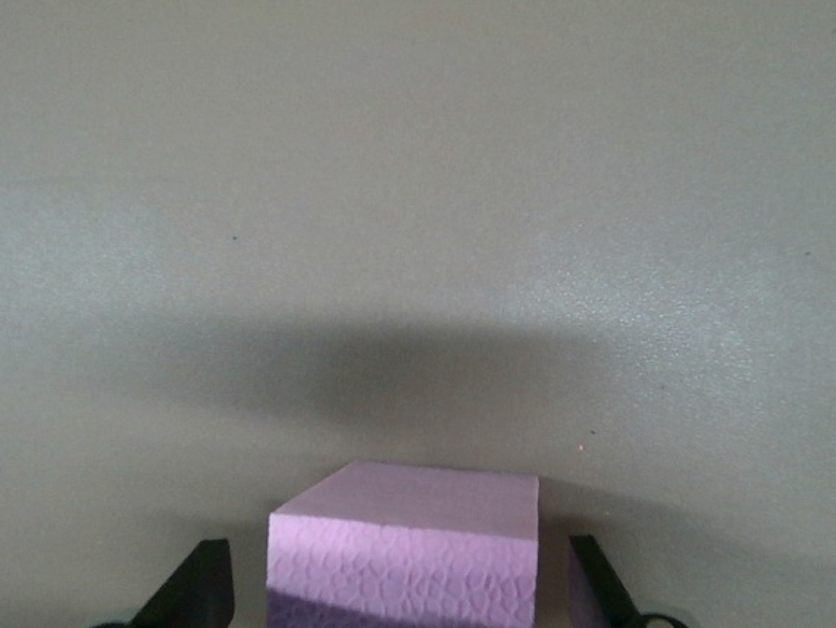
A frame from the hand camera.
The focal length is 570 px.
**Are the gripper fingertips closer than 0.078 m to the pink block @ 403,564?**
Yes

